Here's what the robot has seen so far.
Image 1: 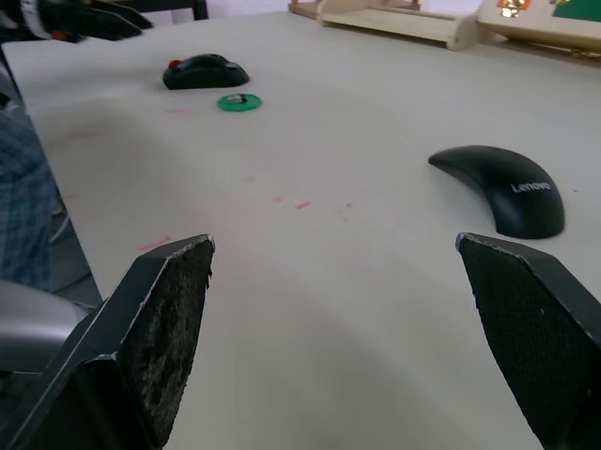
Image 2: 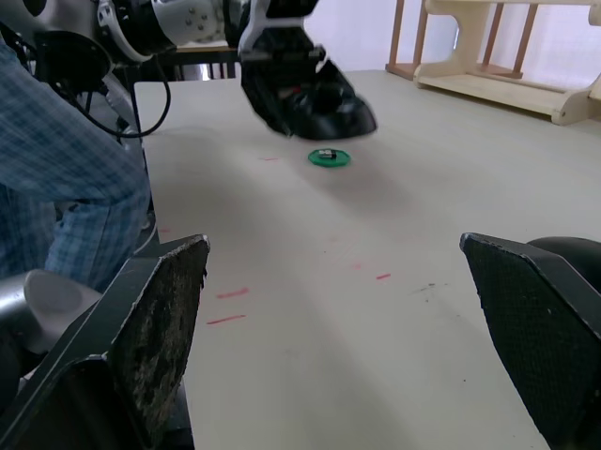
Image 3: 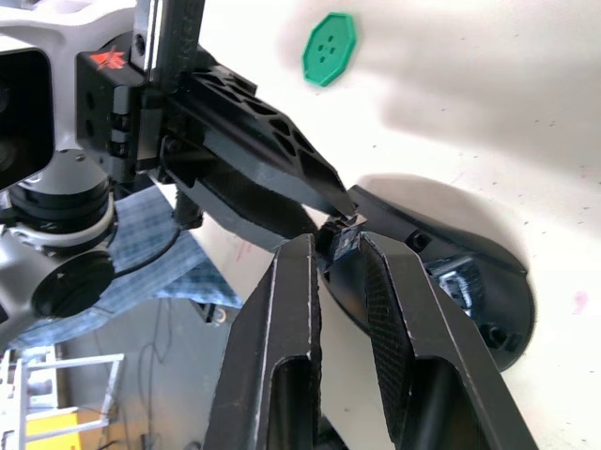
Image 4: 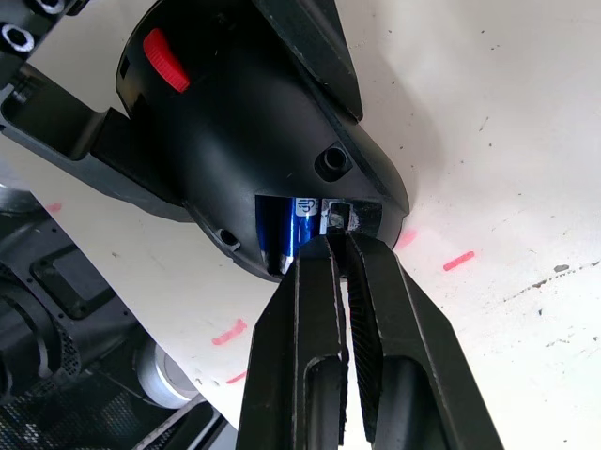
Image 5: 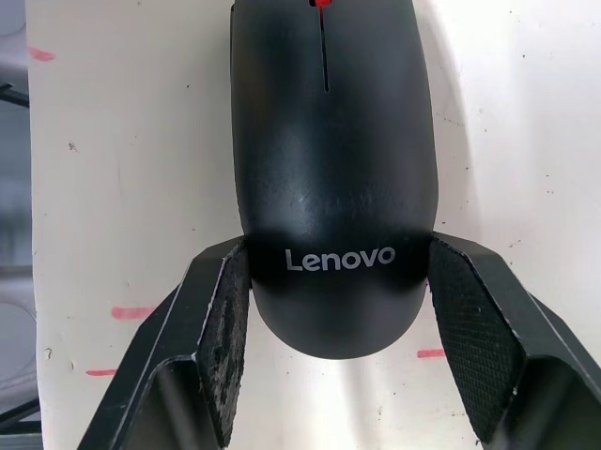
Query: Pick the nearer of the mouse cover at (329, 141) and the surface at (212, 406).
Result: The surface at (212, 406)
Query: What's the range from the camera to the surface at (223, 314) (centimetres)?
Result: 6.9 centimeters
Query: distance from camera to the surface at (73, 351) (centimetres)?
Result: 12.6 centimeters
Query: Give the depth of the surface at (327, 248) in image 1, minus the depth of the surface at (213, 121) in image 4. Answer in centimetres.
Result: 12.7 centimeters
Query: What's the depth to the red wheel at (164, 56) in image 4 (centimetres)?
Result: 10.3 centimeters
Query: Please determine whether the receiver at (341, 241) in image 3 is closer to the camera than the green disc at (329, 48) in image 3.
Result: Yes
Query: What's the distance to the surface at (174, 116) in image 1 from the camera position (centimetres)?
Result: 40.2 centimeters
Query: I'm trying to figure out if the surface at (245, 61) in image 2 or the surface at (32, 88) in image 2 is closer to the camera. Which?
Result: The surface at (245, 61) in image 2
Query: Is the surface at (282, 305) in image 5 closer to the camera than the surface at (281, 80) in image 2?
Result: Yes
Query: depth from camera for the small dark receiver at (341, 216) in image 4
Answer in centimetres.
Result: 11.4 centimeters
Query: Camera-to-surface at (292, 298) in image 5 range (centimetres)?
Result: 9.0 centimeters
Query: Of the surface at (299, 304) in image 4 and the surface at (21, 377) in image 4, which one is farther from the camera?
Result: The surface at (21, 377) in image 4
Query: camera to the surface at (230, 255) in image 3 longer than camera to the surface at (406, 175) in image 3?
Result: Yes
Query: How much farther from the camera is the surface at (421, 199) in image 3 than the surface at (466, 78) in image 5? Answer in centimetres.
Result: 5.3 centimeters
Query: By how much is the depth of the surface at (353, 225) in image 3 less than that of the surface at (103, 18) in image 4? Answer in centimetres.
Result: 2.8 centimeters
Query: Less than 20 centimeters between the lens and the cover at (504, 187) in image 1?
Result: No
